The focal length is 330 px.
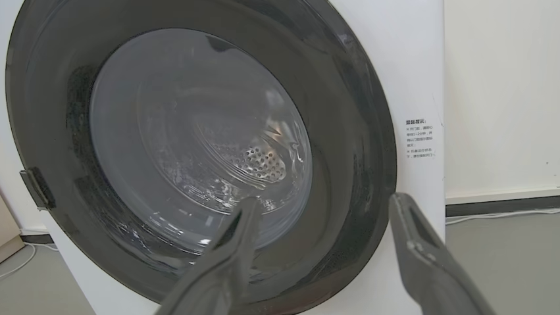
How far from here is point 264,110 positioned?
388 millimetres

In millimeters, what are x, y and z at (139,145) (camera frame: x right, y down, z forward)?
(-190, -17, 462)

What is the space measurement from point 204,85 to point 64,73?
162mm

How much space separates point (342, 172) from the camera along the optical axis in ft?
1.16

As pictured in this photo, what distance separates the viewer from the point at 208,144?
0.44m

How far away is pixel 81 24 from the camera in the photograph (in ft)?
1.18

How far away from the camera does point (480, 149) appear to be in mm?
711

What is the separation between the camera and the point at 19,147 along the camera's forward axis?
0.45 meters

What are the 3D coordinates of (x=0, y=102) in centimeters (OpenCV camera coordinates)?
(-36.2, -7.2, 44.6)

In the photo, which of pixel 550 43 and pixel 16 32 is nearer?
pixel 16 32

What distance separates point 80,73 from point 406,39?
37.5cm

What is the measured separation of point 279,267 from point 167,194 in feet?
0.63

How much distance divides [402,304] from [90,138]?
48.5cm

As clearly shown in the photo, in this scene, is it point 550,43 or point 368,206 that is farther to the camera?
point 550,43

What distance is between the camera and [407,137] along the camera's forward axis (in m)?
0.34

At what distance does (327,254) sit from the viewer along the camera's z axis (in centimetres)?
39.2

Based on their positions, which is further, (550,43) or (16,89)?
(550,43)

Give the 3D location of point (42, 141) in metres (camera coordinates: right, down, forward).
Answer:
(-0.304, -0.020, 0.443)

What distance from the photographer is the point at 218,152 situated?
44.4cm

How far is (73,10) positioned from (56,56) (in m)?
0.07

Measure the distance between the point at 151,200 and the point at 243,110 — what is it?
0.654 feet
